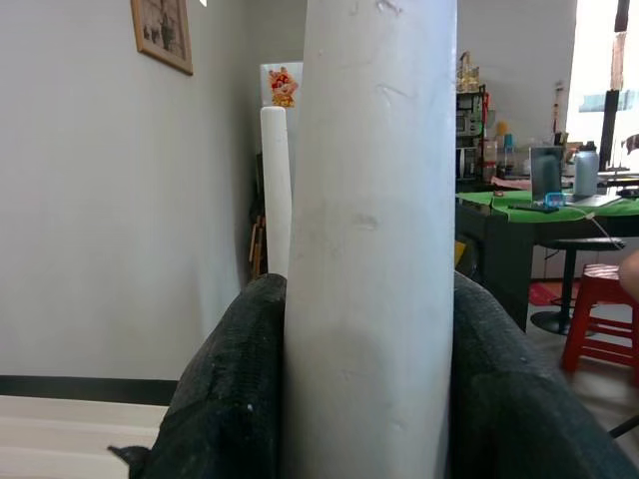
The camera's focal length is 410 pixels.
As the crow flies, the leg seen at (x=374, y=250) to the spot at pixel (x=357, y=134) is 18mm.
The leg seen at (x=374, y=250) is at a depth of 61mm.
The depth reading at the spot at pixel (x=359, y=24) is 64mm.
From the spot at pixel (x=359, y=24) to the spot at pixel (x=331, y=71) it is 8mm.
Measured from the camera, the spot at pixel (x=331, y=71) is 66mm away.
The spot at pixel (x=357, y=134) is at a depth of 63mm.
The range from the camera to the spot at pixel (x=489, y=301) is 73mm.
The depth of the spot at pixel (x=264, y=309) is 73mm.
